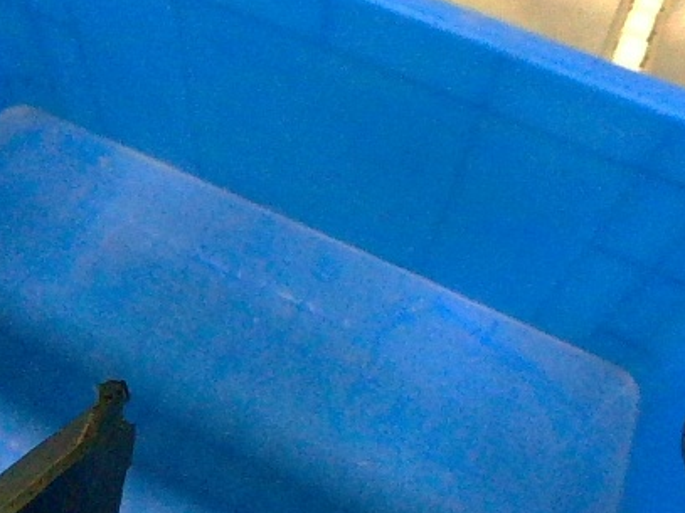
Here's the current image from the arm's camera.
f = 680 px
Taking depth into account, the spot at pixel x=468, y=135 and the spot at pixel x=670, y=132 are 7.2 cm apart.
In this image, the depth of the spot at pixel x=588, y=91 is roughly 23.1 cm.
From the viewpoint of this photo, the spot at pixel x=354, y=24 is 25.2 cm away.
